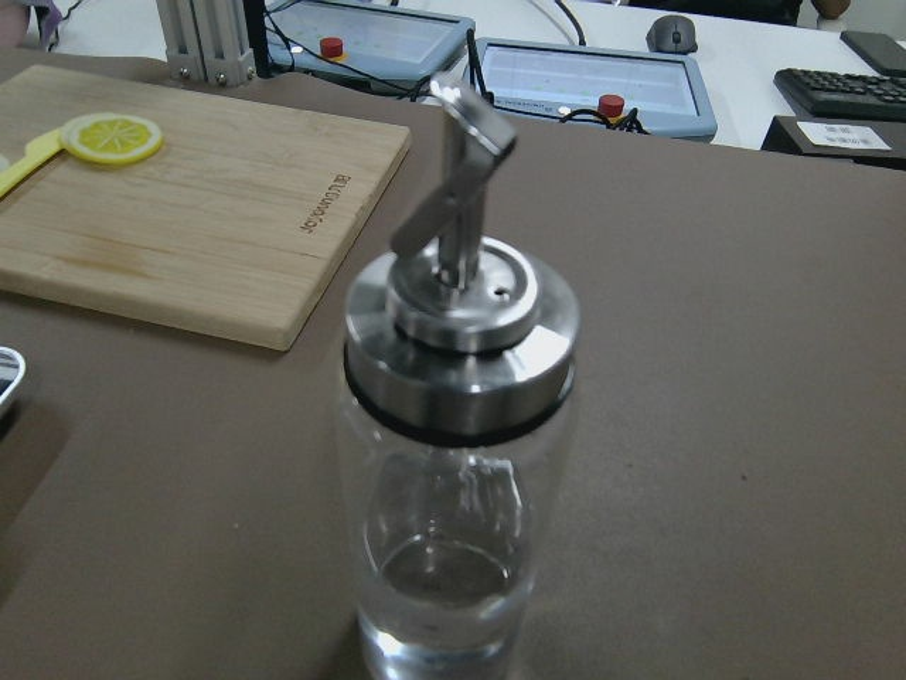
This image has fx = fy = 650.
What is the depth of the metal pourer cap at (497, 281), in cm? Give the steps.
Physical span ≈ 4.4 cm
Edges: (392, 241), (578, 313)
Span in the image = sqrt((578 - 392)^2 + (313 - 241)^2) = 199 px
Distance = focal length * physical span / span in the image = 650 * 4.4 / 199 = 14.4 cm
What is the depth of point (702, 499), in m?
0.30
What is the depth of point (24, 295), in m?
0.37
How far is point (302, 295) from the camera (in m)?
0.36
